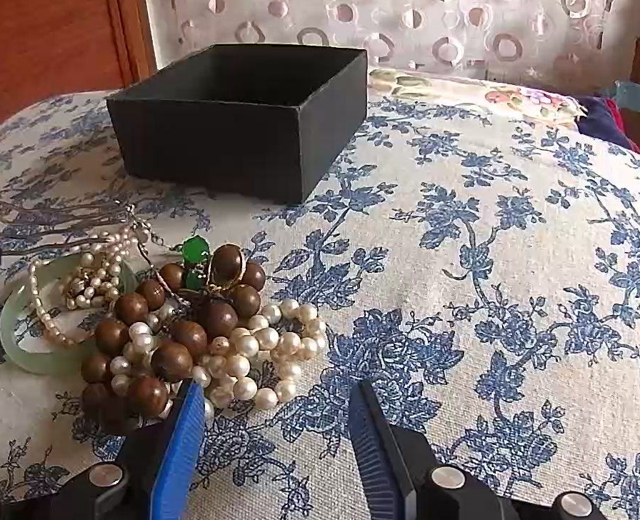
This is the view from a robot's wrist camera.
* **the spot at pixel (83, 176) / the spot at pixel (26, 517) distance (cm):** 26.8
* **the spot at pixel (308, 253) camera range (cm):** 20.6
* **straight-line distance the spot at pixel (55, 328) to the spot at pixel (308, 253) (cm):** 12.2
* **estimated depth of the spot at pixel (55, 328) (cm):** 16.6
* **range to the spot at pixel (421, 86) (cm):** 121.8
